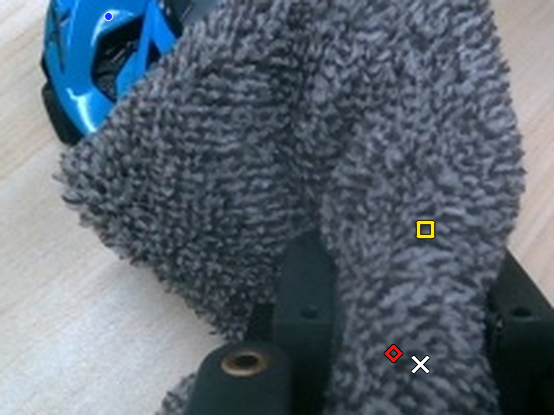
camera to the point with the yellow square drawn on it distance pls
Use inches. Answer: 3.0 inches
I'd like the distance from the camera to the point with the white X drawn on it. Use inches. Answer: 2.6 inches
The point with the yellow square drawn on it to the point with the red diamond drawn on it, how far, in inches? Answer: 0.7 inches
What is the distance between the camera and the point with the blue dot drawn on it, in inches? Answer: 5.2 inches
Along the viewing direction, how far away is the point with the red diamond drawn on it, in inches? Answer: 2.7 inches
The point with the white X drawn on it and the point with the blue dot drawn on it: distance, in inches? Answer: 4.1 inches
